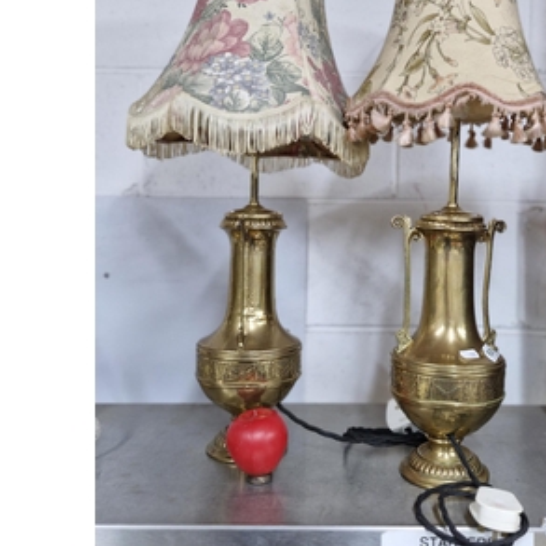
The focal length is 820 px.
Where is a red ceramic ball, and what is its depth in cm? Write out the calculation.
Position in the image: (258, 440)
Endpoints: (254, 476), (259, 409)
Apparent size = sqrt((259 - 254)**2 + (476 - 409)**2) = 67 px
Actual size ~ 8.1 cm
Depth = focal length * actual size / apparent size = 820 * 8.1 / 67 = 99.1 cm
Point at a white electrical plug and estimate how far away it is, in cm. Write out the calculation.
Position in the image: (496, 509)
Endpoints: (474, 498), (520, 522)
Apparent size = sqrt((520 - 474)**2 + (522 - 498)**2) = 52 px
Actual size ~ 5.7 cm
Depth = focal length * actual size / apparent size = 820 * 5.7 / 52 = 89.9 cm
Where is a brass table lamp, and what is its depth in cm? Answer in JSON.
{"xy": [429, 105], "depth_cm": 89.7}
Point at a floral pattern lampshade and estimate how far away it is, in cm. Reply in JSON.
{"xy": [254, 58], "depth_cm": 94.5}
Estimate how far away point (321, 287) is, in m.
1.392
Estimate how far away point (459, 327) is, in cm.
97.6
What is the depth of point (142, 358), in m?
1.374
